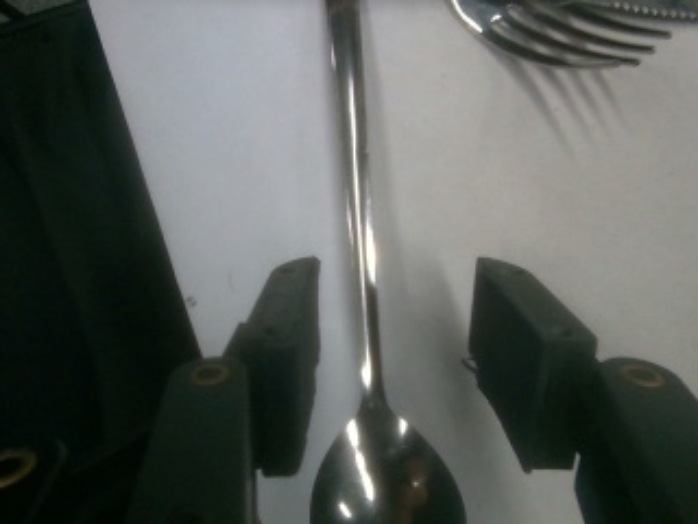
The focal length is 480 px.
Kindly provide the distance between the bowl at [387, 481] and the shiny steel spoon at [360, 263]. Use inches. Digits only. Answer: 2.3
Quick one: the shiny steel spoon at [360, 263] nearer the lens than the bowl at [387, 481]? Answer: No.
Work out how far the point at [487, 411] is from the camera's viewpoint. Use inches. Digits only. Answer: 4.8
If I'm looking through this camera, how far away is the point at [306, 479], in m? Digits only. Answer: 0.123
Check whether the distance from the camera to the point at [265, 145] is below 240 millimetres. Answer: Yes.
